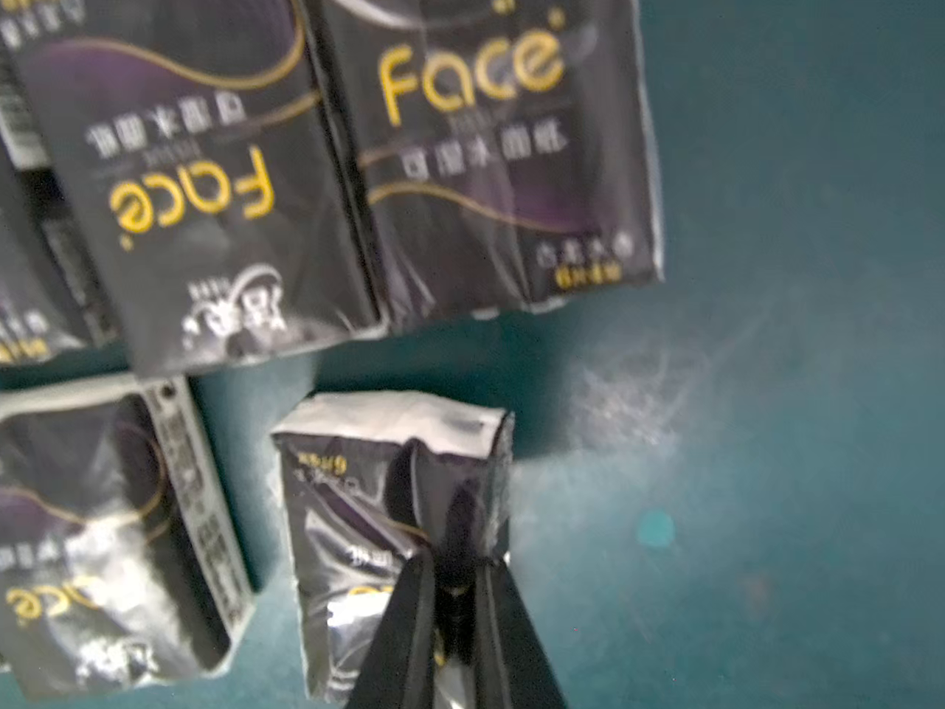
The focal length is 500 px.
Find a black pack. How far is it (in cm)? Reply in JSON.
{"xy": [156, 32], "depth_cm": 7.4}
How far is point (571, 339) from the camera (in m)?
0.11
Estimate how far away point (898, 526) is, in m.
0.12
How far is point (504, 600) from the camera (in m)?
0.08
